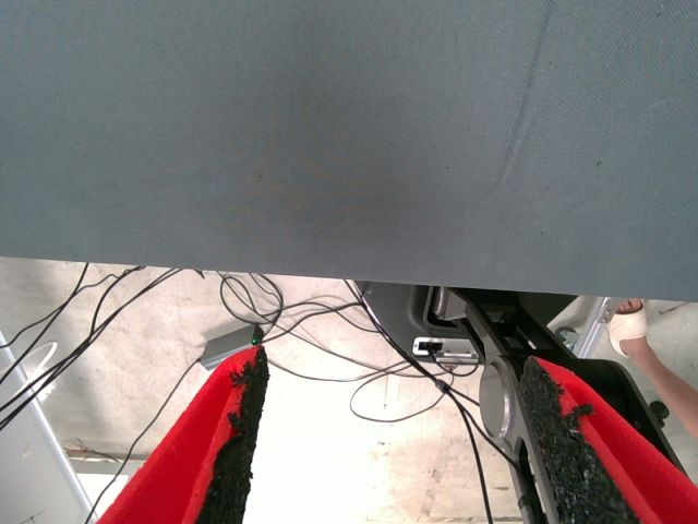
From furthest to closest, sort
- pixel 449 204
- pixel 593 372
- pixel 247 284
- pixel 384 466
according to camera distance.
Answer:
pixel 384 466, pixel 247 284, pixel 593 372, pixel 449 204

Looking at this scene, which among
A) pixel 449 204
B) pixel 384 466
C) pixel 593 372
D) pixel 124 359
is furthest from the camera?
pixel 384 466

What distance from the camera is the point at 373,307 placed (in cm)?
102.1

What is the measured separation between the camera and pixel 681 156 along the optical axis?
0.22 metres

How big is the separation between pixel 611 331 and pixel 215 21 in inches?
63.91

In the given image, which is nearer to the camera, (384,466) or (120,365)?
(120,365)

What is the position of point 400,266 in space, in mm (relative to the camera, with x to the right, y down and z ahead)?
(26, 0, 253)

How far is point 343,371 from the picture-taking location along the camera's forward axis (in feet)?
5.46

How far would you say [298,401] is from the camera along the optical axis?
1.77 m

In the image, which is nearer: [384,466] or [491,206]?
[491,206]

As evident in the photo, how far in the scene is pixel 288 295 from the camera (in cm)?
145.2

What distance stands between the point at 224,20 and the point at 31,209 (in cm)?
15.2

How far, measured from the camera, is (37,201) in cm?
22.9

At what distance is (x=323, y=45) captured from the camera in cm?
18.7

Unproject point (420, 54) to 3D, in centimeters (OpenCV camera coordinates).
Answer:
(2.9, -9.5, 18.9)

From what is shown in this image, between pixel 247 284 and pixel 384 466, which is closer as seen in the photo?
pixel 247 284

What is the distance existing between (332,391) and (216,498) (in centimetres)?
173.8

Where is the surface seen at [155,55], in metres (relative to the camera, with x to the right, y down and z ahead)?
(-0.091, -0.095, 0.189)

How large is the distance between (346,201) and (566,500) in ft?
0.58

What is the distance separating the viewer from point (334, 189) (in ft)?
0.74

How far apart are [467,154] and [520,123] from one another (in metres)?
0.03

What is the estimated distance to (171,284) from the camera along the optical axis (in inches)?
56.43

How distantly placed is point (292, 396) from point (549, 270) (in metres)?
1.64
